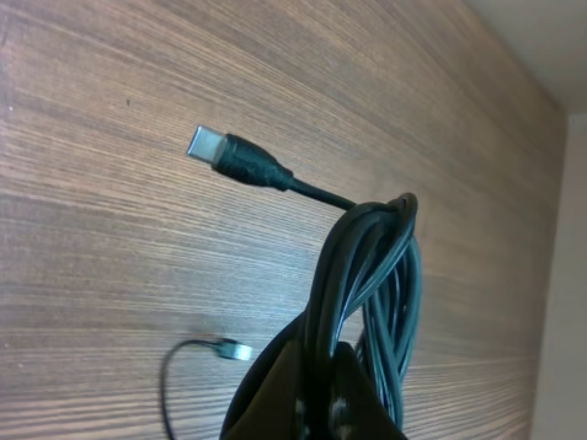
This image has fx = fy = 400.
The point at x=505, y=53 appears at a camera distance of 623 millimeters.
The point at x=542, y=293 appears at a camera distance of 758 millimeters.
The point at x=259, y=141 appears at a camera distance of 349 millimeters.
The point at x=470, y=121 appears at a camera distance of 564 millimeters.
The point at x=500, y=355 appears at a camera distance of 652 millimeters.
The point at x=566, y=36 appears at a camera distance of 586 millimeters.
